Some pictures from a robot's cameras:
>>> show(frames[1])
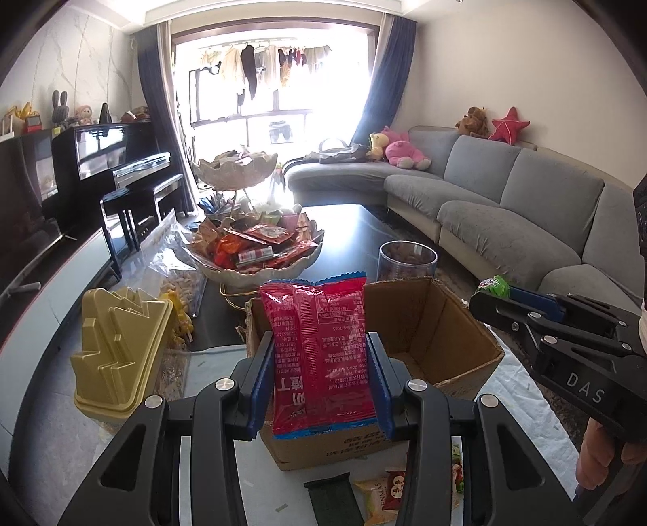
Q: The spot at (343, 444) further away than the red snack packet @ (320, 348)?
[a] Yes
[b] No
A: [a]
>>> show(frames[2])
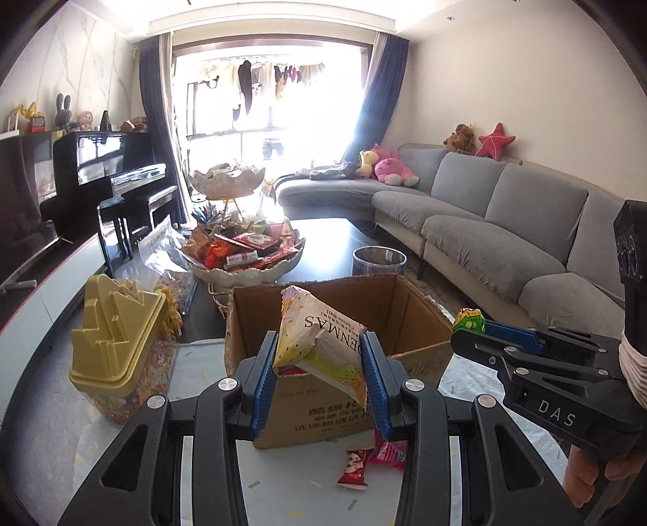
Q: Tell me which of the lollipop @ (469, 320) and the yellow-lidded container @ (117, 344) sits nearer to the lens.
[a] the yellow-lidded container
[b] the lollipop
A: [b]
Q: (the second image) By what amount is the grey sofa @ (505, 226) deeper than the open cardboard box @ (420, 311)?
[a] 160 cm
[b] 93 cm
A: [b]
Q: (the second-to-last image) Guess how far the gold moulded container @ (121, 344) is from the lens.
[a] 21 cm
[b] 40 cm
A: [a]
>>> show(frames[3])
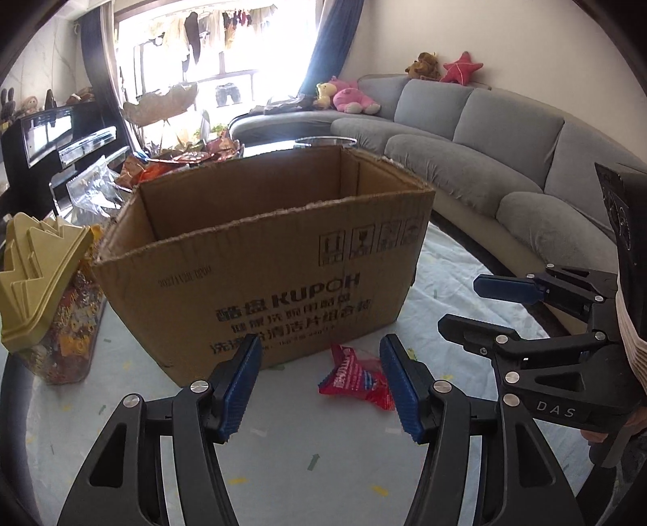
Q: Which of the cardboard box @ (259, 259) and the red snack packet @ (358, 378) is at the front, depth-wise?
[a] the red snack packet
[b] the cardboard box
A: [b]
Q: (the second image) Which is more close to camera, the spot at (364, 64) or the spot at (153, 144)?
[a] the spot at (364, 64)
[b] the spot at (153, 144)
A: [b]
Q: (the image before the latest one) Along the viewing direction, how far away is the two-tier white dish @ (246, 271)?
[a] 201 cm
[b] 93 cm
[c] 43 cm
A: [c]
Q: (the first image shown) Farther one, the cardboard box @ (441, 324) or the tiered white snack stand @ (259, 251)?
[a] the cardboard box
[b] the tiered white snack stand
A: [b]
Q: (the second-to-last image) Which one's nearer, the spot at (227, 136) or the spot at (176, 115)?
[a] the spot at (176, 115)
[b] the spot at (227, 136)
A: [a]
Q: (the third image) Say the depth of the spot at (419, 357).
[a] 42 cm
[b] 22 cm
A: [b]
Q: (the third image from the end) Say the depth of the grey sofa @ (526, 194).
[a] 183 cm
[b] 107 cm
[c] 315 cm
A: [b]
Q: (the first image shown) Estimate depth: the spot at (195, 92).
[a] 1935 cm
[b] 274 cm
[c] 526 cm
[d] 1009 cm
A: [b]
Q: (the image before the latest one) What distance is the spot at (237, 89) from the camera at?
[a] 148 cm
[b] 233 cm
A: [b]
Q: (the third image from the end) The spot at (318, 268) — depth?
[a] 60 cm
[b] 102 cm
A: [a]
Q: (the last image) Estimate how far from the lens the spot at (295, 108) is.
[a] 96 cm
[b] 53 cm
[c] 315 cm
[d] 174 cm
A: [d]
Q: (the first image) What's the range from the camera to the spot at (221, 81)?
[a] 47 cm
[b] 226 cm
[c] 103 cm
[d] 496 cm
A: [b]
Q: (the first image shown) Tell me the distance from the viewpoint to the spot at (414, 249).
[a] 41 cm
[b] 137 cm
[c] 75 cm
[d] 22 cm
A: [a]
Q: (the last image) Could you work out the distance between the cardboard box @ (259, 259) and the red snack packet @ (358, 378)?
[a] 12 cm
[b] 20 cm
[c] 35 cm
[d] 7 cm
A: [a]
